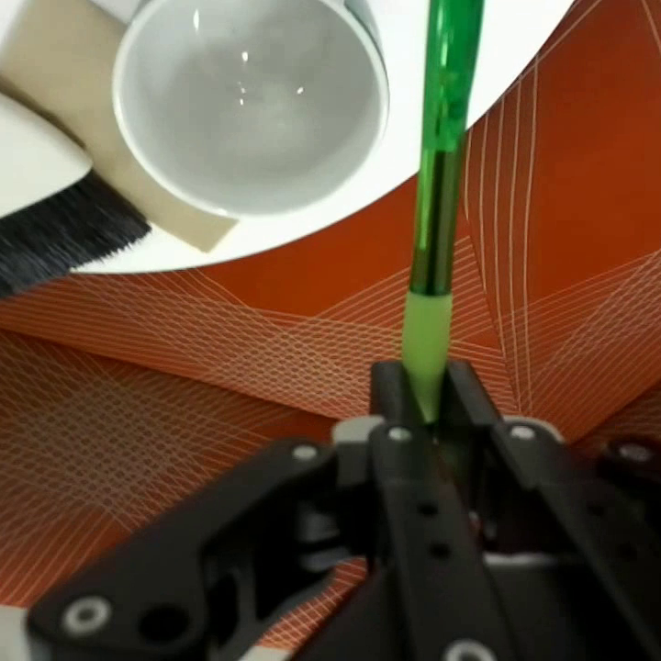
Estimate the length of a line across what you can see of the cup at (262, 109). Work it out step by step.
Actual size ≈ 12.3 cm
Edges: (114, 109), (387, 109)
Apparent size = 387 − 114 = 273 px
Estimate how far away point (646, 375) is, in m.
1.044
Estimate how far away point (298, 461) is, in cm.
11.7
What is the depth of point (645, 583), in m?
0.082
